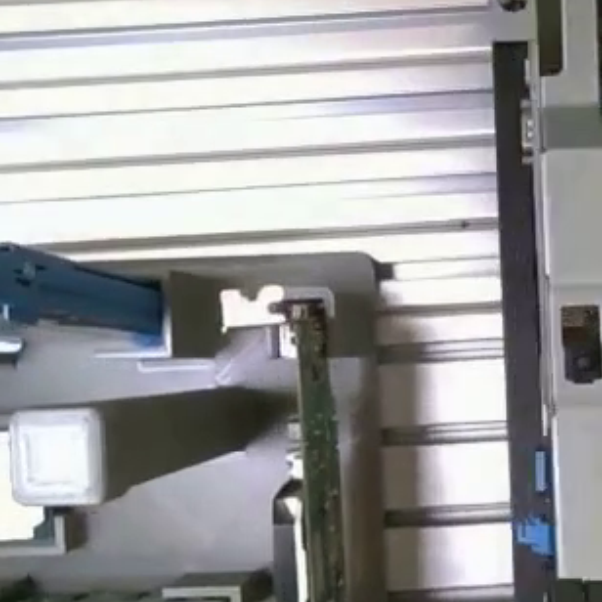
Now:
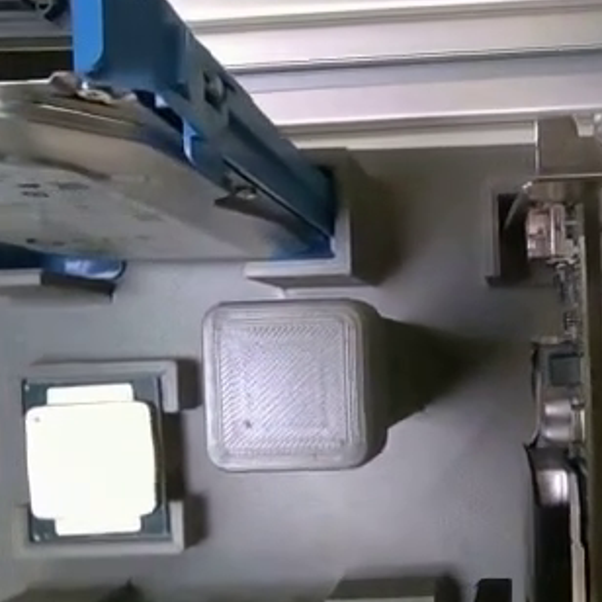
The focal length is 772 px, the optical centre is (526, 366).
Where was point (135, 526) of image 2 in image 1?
[29, 535]
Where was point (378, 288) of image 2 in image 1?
[211, 360]
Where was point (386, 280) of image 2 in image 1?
[217, 353]
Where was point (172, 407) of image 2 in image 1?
hidden
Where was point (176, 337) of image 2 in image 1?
[63, 394]
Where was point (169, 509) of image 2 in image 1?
[53, 522]
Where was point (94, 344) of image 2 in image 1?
[3, 400]
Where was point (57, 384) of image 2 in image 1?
out of view
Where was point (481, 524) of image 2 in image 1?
hidden
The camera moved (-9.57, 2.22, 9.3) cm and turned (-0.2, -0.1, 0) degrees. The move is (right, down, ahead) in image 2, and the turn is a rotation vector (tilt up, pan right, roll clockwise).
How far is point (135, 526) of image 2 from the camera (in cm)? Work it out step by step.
Same point in image 1: (29, 535)
Lens distortion: too large to triangulate
Estimated depth ≈ 25.4 cm
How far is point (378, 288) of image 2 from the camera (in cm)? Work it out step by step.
Same point in image 1: (211, 360)
Lens distortion: small
Corrected for the turn = (211, 360) rotated by (0.2, 0.1, 0) degrees = (213, 357)
Disparity in x = 213 − 378 = -165 px
Pixels from centre = 213 − 526 = -313 px
Depth = (focal length × move right − pixels from centre × move ahead) ÷ disparity = (772 × (-9.57) − (-313) × 9.3) ÷ (-165) = (-7388.04 − (-2910.9)) ÷ (-165) = -4477.14 ÷ (-165) = 27.1 cm
